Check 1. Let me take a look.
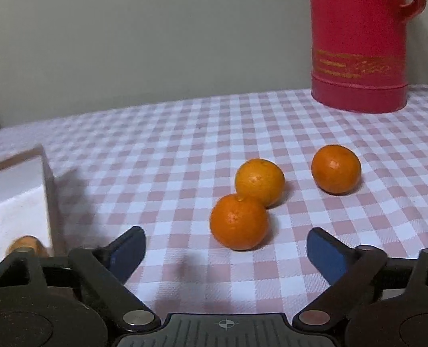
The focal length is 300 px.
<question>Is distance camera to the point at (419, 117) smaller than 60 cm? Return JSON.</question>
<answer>{"value": true}</answer>
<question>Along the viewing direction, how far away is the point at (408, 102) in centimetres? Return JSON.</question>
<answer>{"value_cm": 37.9}</answer>
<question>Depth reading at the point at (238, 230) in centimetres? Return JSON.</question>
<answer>{"value_cm": 18.3}</answer>
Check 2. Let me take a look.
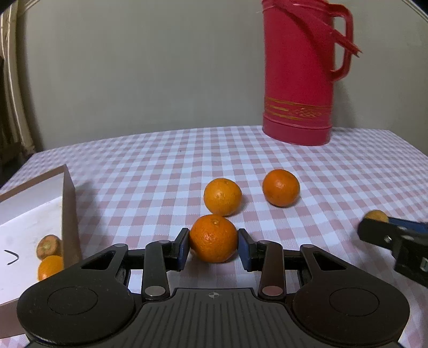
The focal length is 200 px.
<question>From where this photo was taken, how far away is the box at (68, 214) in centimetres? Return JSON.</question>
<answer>{"value_cm": 16.6}</answer>
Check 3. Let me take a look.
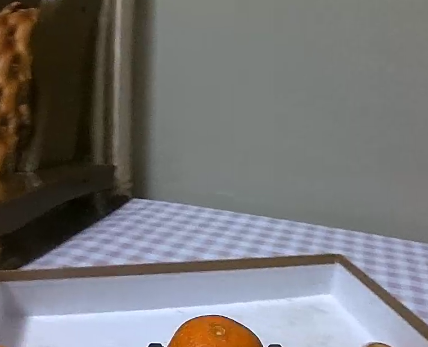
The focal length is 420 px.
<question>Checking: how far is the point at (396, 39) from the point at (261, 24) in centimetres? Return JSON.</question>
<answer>{"value_cm": 21.7}</answer>
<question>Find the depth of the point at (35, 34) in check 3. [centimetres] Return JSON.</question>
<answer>{"value_cm": 61.0}</answer>
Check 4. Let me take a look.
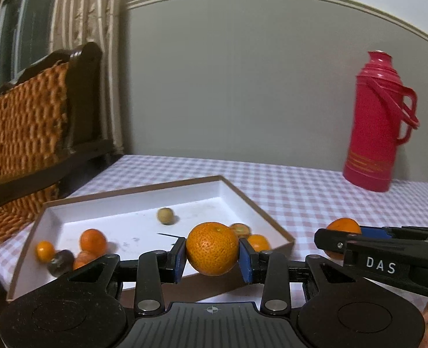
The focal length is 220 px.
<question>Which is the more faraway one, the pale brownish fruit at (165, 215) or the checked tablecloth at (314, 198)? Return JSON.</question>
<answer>{"value": "checked tablecloth"}</answer>
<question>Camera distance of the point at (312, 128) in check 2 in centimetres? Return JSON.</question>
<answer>{"value_cm": 32.7}</answer>
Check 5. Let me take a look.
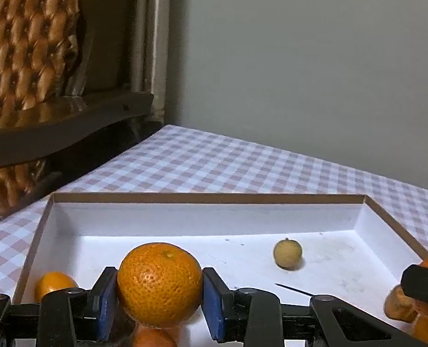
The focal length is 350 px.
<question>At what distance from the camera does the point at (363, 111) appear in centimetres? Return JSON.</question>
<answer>{"value_cm": 58.6}</answer>
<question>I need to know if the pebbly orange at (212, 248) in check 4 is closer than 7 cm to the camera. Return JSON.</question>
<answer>{"value": false}</answer>
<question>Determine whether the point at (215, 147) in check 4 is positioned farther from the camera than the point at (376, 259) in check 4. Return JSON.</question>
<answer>{"value": true}</answer>
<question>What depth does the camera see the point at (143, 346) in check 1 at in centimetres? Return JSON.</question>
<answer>{"value_cm": 5.3}</answer>
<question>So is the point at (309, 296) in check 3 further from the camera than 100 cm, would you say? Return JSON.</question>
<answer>{"value": false}</answer>
